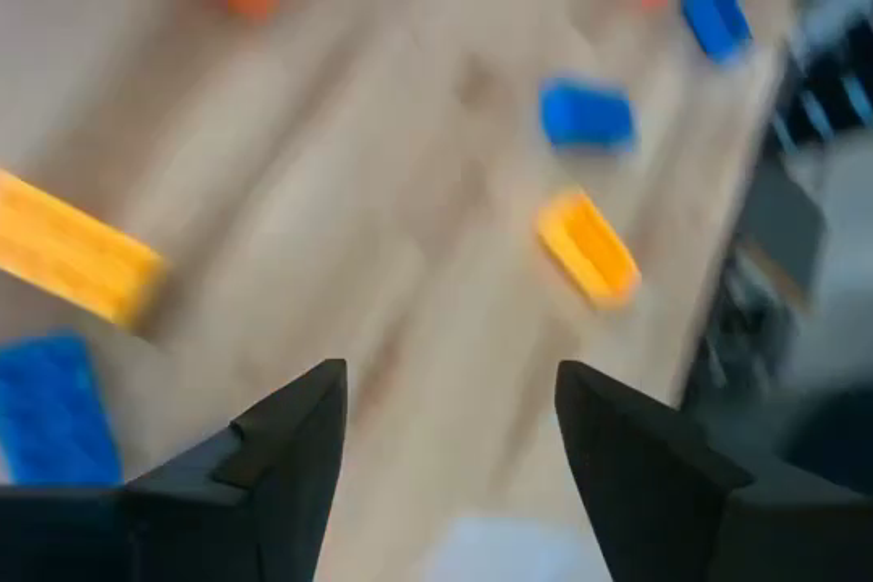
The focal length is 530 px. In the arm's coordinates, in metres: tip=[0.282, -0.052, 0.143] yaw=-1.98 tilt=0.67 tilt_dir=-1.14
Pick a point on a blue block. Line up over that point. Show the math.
Blue block: at (33, 372)
Spot straight below the gripper: (279, 376)
Offset right in the picture ≈ -0.096 m
Offset up in the picture ≈ 0.002 m
Picture right, in the arm's axes = (cos(yaw), sin(yaw)) = (cos(-1.98), sin(-1.98)) = (-0.398, -0.917)
Picture up, in the arm's axes = (-sin(yaw), cos(yaw)) = (0.917, -0.398)
Move = offset right × picture right + offset up × picture up = -0.096 × (-0.398, -0.917) + 0.002 × (0.917, -0.398) = (0.040, 0.087) m
New position = tip + move = (0.282, -0.052) + (0.040, 0.087) = (0.322, 0.035) m
Length of the move = √(0.040² + 0.087²) = 0.096 m
Lined up to begin with (within 0.02 m)? 0.096 ≥ 0.02, so no
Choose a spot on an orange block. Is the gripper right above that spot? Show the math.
Orange block: at (576, 231)
Spot straight below the gripper: (279, 376)
Offset right in the picture ≈ 0.177 m
Offset up in the picture ≈ 0.088 m
Picture right, in the arm's axes = (cos(yaw), sin(yaw)) = (cos(-1.98), sin(-1.98)) = (-0.398, -0.917)
Picture up, in the arm's axes = (-sin(yaw), cos(yaw)) = (0.917, -0.398)
Move = offset right × picture right + offset up × picture up = 0.177 × (-0.398, -0.917) + 0.088 × (0.917, -0.398) = (0.010, -0.197) m
New position = tip + move = (0.282, -0.052) + (0.010, -0.197) = (0.292, -0.249) m
Length of the move = √(0.010² + (-0.197)²) = 0.197 m
Lined up (within 0.02 m)? 0.197 ≥ 0.02, so no
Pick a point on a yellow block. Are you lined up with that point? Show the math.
Yellow block: at (8, 223)
Spot straight below the gripper: (279, 376)
Offset right in the picture ≈ -0.105 m
Offset up in the picture ≈ 0.056 m
Picture right, in the arm's axes = (cos(yaw), sin(yaw)) = (cos(-1.98), sin(-1.98)) = (-0.398, -0.917)
Picture up, in the arm's axes = (-sin(yaw), cos(yaw)) = (0.917, -0.398)
Move = offset right × picture right + offset up × picture up = -0.105 × (-0.398, -0.917) + 0.056 × (0.917, -0.398) = (0.093, 0.074) m
New position = tip + move = (0.282, -0.052) + (0.093, 0.074) = (0.375, 0.022) m
Length of the move = √(0.093² + 0.074²) = 0.119 m
Lined up (within 0.02 m)? 0.119 ≥ 0.02, so no
